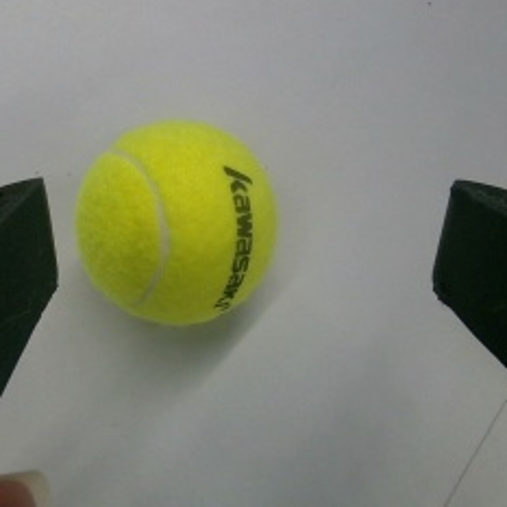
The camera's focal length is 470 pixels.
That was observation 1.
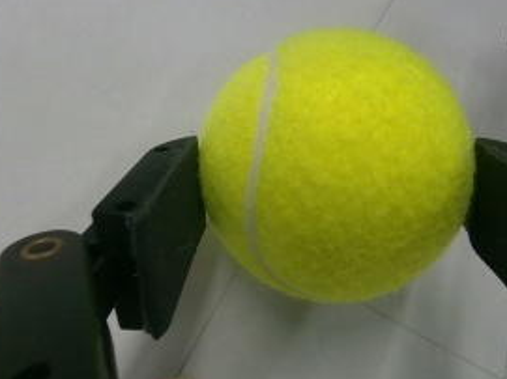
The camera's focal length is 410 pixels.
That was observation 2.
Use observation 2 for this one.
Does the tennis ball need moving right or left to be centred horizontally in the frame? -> Left.
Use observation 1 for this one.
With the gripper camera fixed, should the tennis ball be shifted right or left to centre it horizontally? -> Right.
